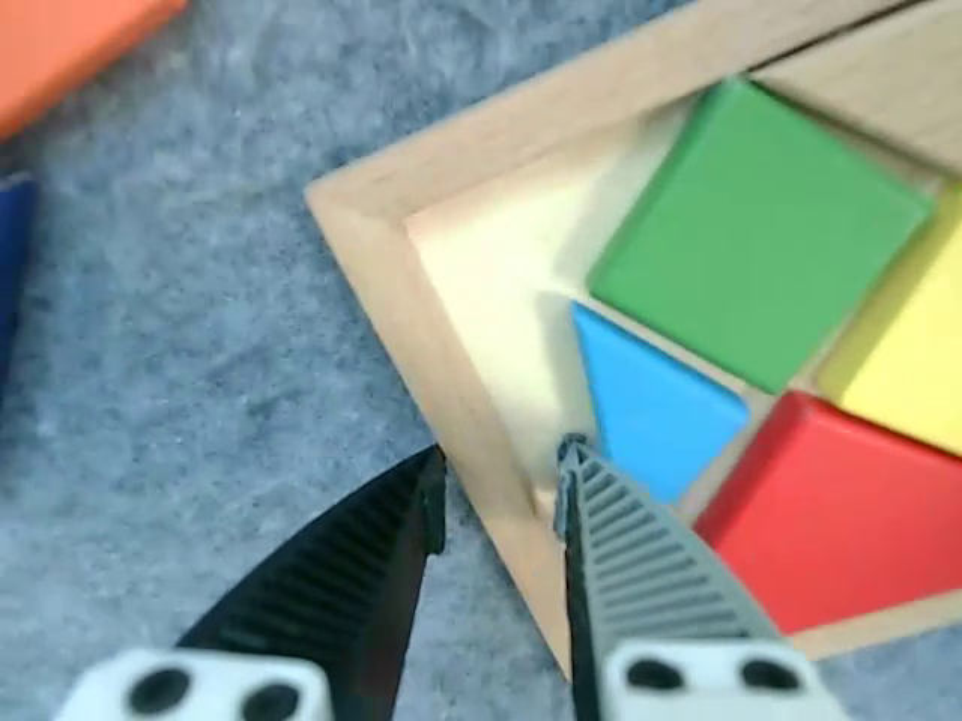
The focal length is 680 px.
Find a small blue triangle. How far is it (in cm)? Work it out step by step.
Pixel: (654, 407)
Edge pixels: (604, 451), (666, 353)
Size in the image = √((666 - 604)² + (451 - 353)²) = 116 px
Actual size ≈ 2.0 cm
Depth = focal length · actual size / size in the image = 680 · 2.0 / 116 = 11.7 cm
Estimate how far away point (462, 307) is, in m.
0.110
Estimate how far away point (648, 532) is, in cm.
9.9
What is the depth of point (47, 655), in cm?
15.2
